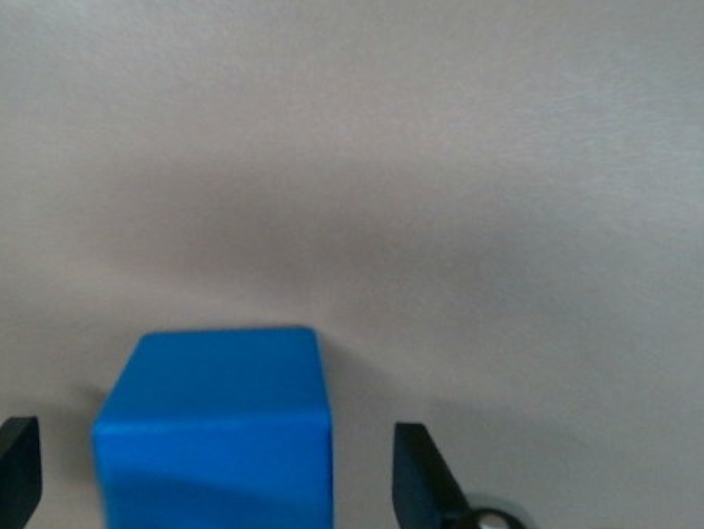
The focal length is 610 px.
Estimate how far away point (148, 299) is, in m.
0.17
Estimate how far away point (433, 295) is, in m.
0.17
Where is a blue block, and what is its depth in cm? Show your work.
Position in the image: (212, 434)
Endpoints: (98, 465), (330, 458)
Size in pixels = √((330 − 98)² + (465 − 458)²) = 232 px
True size ≈ 4.9 cm
Depth = focal length × true size / size in pixels = 610 × 4.9 / 232 = 12.9 cm
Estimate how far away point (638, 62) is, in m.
0.15
